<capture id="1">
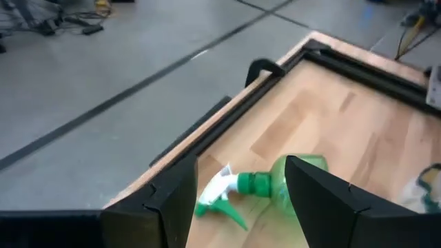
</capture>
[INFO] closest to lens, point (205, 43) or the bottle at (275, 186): The bottle at (275, 186)
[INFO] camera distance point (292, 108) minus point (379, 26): -240.6 centimeters
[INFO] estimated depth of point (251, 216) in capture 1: 30.7 centimeters
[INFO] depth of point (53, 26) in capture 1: 222.0 centimeters
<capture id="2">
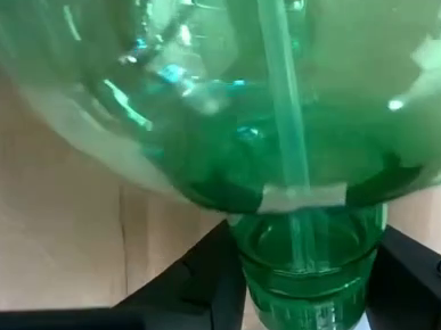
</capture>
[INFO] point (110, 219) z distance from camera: 11.1 centimeters
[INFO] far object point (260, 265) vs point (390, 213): Point (390, 213)
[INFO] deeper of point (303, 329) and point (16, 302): Point (16, 302)
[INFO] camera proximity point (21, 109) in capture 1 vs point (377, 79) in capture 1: Point (377, 79) in capture 1
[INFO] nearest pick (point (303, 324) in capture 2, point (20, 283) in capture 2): Point (303, 324) in capture 2
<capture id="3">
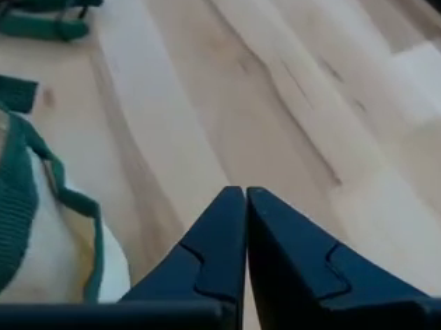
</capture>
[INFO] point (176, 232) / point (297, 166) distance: 7.7 centimeters
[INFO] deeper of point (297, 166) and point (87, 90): Point (87, 90)
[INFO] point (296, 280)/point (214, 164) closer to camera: Point (296, 280)
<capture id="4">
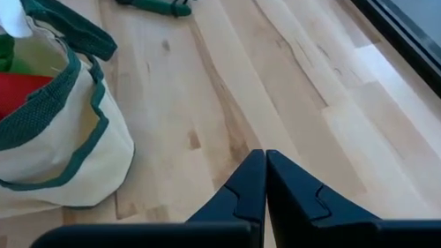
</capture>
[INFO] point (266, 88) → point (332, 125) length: 8.3 centimeters
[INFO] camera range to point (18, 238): 25.0 centimeters
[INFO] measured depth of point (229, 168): 27.4 centimeters
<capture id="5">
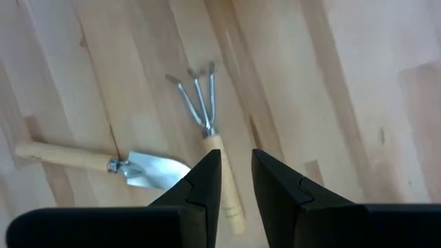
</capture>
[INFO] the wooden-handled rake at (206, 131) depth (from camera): 21.1 centimeters
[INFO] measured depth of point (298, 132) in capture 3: 27.4 centimeters
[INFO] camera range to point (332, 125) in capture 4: 29.1 centimeters
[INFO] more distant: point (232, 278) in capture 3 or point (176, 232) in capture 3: Point (176, 232) in capture 3
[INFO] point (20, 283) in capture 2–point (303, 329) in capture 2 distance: 8.2 centimeters
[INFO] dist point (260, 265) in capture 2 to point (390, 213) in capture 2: 5.6 centimeters
